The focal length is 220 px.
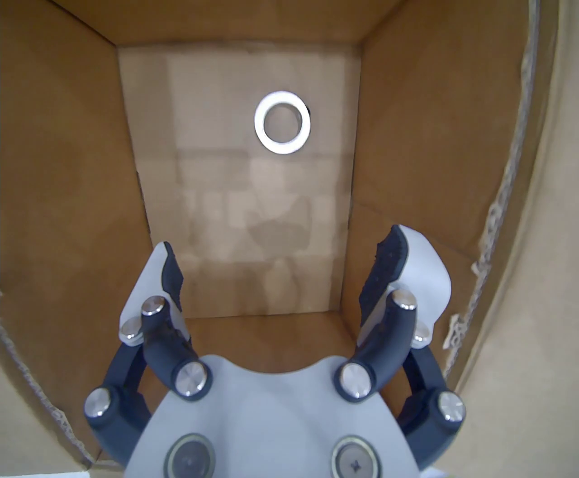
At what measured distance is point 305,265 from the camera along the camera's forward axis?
0.255 m

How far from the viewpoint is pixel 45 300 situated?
0.366 feet

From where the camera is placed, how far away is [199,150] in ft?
0.671

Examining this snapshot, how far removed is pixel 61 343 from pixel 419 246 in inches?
7.81

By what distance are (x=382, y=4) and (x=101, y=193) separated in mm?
238

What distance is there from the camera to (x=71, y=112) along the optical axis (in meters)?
0.130

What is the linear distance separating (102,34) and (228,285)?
0.254 meters

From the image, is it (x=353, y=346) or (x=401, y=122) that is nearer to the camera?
(x=401, y=122)

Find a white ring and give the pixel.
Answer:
(282, 100)

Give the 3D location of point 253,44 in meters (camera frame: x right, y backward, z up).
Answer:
(-0.023, -0.177, 0.162)

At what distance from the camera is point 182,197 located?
0.218m

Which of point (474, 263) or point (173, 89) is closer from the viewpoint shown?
point (474, 263)

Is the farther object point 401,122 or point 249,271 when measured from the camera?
point 249,271

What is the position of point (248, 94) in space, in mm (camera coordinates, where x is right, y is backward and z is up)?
(-29, -191, 125)

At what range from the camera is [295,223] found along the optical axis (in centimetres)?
23.7

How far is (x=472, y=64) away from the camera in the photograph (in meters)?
0.086

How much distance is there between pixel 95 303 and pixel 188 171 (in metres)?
0.134

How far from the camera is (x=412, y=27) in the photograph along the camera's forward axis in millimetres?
118
